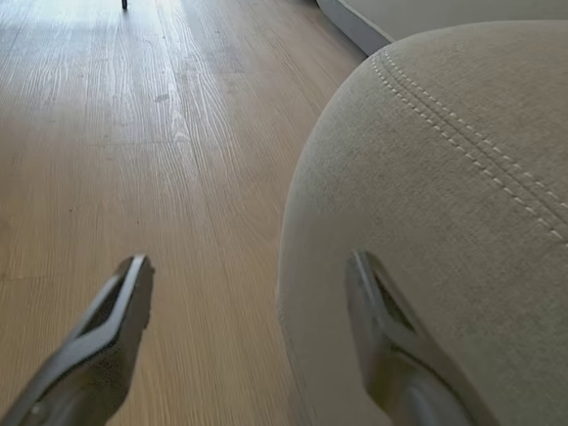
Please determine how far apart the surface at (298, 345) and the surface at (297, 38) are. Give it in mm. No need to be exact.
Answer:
1060 millimeters
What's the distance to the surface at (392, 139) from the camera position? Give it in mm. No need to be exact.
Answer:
231 millimeters
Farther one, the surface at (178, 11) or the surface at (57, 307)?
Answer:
the surface at (178, 11)
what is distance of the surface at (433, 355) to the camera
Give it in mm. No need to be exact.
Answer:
86 millimeters
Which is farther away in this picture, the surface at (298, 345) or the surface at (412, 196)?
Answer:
the surface at (298, 345)
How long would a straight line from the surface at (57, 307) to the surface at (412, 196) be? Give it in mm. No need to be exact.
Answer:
441 millimeters
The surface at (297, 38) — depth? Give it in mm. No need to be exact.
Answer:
1249 millimeters
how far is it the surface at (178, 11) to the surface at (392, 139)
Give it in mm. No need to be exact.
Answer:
1291 millimeters
